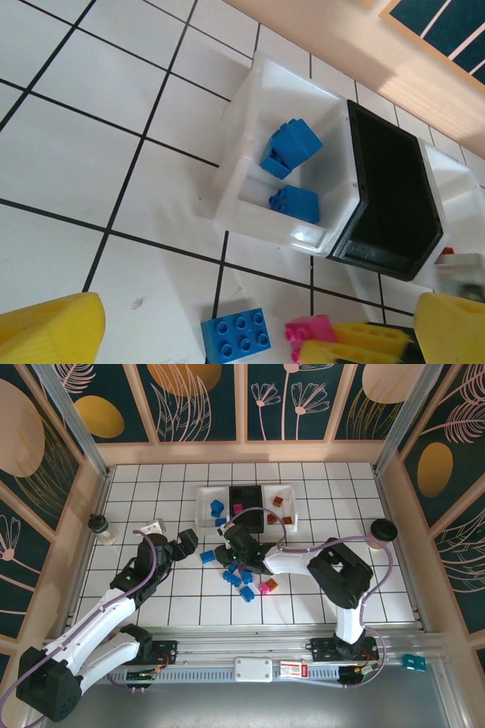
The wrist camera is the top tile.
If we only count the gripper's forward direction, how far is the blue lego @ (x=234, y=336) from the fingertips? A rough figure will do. Estimated 10 cm.
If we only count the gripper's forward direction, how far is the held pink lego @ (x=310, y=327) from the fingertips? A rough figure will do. Estimated 10 cm.
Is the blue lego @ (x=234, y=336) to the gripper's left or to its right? I'd say left.
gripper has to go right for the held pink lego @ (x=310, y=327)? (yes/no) yes
